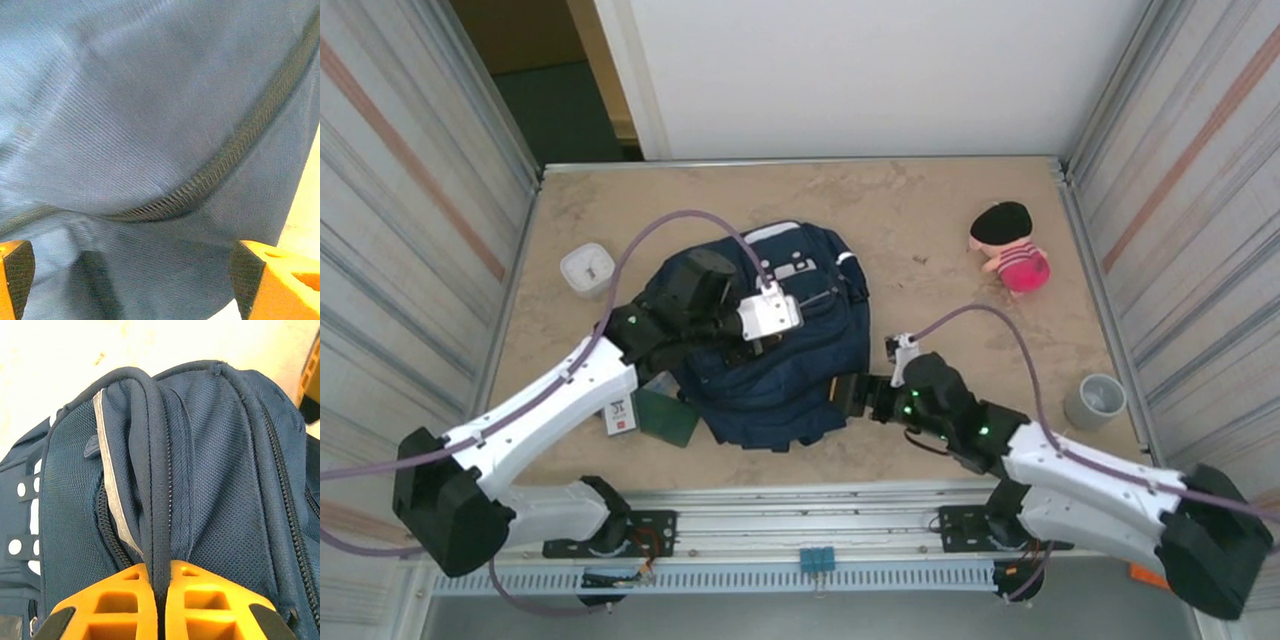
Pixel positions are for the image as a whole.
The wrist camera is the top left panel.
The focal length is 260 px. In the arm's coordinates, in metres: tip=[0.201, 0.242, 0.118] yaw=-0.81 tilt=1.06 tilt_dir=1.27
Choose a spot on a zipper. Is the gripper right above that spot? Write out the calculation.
Zipper: pixel (238, 150)
Where the gripper would land: (186, 257)
Offset right in the picture ≈ 0.033 m
Offset up in the picture ≈ 0.040 m
Picture right, in the arm's axes = (cos(yaw), sin(yaw)) = (cos(-0.81), sin(-0.81)) = (0.689, -0.724)
Picture up, in the arm's axes = (-sin(yaw), cos(yaw)) = (0.724, 0.689)
Move = offset right × picture right + offset up × picture up = 0.033 × (0.689, -0.724) + 0.040 × (0.724, 0.689) = (0.052, 0.004) m
New position = tip + move = (0.201, 0.242) + (0.052, 0.004) = (0.253, 0.246) m
Length of the move = √(0.052² + 0.004²) = 0.052 m
Lined up (within 0.02 m)? 0.052 ≥ 0.02, so no
